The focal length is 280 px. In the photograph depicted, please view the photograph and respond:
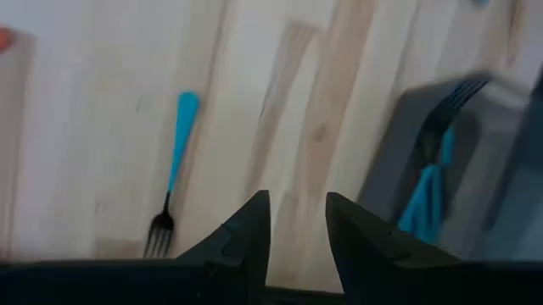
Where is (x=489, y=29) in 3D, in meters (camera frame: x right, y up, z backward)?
(0.243, 0.142, -0.305)

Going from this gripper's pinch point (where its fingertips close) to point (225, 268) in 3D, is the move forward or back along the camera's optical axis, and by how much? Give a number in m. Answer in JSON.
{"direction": "back", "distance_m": 0.065}

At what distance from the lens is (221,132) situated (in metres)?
0.268

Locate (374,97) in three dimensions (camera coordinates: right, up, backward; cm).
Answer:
(10.8, 6.2, -29.3)

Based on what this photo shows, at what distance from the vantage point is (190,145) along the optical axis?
0.265m

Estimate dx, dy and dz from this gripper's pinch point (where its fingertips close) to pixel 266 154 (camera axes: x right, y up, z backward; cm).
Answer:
(-1.7, 2.0, -17.2)

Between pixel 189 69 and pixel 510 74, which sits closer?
pixel 189 69

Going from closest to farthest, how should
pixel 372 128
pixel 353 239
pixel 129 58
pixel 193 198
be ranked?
pixel 353 239
pixel 129 58
pixel 193 198
pixel 372 128

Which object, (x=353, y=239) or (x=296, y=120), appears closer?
(x=353, y=239)

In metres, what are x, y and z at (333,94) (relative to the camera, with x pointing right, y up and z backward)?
(0.061, 0.063, -0.283)

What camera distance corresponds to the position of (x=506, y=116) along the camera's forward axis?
33.2 centimetres

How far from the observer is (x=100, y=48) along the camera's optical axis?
234 mm

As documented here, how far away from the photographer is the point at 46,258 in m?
0.257

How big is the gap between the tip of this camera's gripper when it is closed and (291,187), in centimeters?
18.5

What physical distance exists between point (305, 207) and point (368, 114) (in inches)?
4.77

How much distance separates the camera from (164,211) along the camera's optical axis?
0.272m

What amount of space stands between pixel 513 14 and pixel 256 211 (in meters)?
0.396

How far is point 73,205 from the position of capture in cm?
25.4

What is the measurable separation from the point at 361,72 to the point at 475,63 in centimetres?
14.2

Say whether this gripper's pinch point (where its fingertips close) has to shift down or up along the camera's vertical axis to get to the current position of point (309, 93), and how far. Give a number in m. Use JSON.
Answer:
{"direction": "up", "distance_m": 0.082}

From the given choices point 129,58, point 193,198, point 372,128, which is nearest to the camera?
point 129,58

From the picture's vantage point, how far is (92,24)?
23.0 centimetres

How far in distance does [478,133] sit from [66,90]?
437 millimetres

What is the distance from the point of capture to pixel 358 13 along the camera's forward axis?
0.895 feet

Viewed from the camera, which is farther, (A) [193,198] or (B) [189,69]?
(A) [193,198]

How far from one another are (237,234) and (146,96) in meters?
0.222

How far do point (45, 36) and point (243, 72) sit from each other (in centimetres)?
16.6
